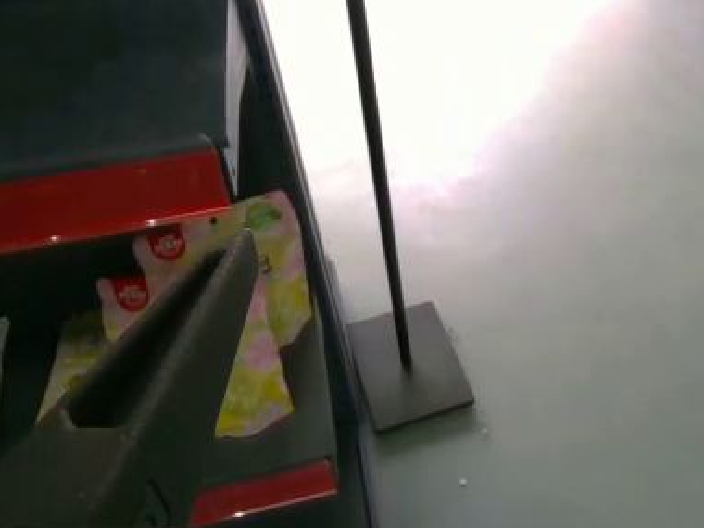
In this photo, of the point at (326, 95) and the point at (515, 254), the more distant one is the point at (326, 95).
From the viewpoint of this photo, the grey floor seen at (647, 160) is 5.8 feet away.
The point at (582, 430) has a depth from the camera of 4.0 feet.
